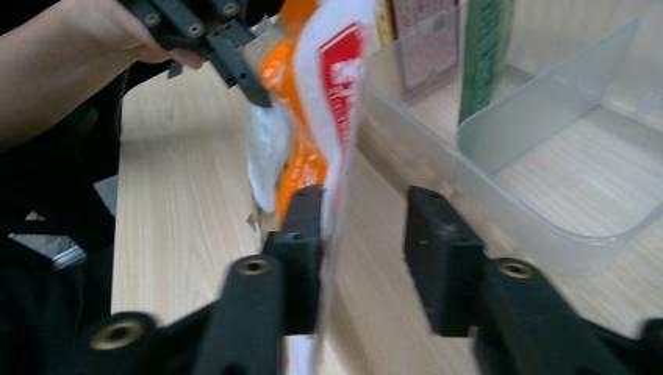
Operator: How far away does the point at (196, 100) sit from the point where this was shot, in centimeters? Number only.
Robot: 42.5
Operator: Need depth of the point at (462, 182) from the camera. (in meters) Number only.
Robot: 0.206
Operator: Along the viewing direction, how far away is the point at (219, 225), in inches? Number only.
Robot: 10.9
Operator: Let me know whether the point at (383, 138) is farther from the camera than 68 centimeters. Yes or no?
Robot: No.
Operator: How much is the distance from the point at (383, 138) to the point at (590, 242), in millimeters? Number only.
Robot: 172
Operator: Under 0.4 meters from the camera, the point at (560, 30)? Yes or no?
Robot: Yes.
